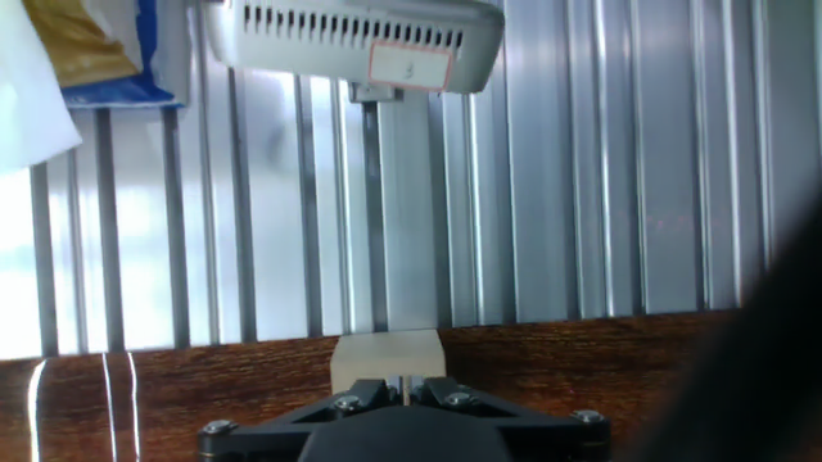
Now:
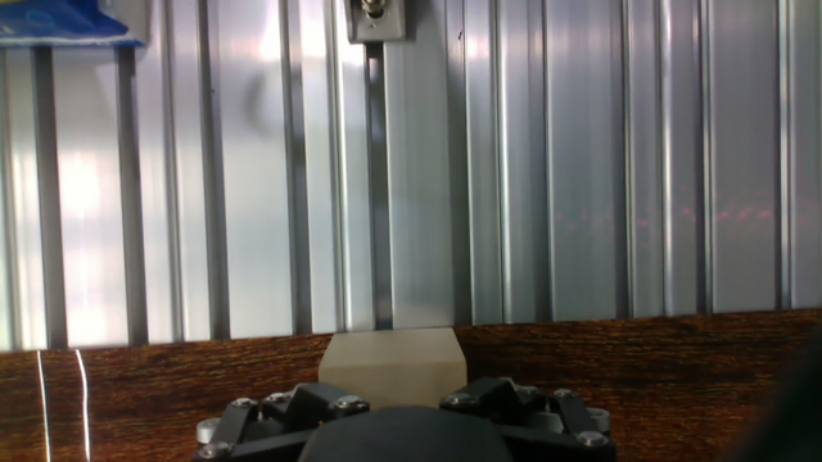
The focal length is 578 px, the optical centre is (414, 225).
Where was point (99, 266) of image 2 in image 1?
[150, 283]
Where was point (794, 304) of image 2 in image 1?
[711, 305]
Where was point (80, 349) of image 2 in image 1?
[134, 352]
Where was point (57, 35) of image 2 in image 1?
[117, 101]
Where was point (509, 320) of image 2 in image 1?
[482, 322]
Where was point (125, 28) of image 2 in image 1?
[171, 96]
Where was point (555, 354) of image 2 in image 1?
[519, 349]
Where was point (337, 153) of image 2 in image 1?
[341, 189]
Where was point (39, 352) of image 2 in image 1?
[103, 354]
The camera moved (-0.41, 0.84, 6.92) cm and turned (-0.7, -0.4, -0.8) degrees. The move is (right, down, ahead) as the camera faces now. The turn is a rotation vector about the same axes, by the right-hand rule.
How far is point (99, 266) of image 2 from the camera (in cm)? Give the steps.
Match in image 1: (150, 283)
Lens distortion: small
Without the rotation = (150, 283) rotated by (0.7, 0.4, 0.8) degrees = (154, 272)
Disparity in x = 154 - 99 = 55 px
Pixels from centre = 154 - 414 = -260 px
Depth = (focal length * move right - pixels from centre * move ahead) / disparity = (578 * (-0.41) - (-260) * 6.92) / 55 = (-236.98 - (-1799.2)) / 55 = 1562.22 / 55 = 28.4 cm
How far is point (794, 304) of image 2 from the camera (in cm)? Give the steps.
Match in image 1: (711, 305)
Lens distortion: small
Without the rotation = (711, 305) rotated by (0.7, 0.4, 0.8) degrees = (715, 302)
Disparity in x = 715 - 794 = -79 px
Pixels from centre = 715 - 414 = 301 px
Depth = (focal length * move right - pixels from centre * move ahead) / disparity = (578 * (-0.41) - 301 * 6.92) / (-79) = (-236.98 - 2082.92) / (-79) = -2319.9 / (-79) = 29.4 cm
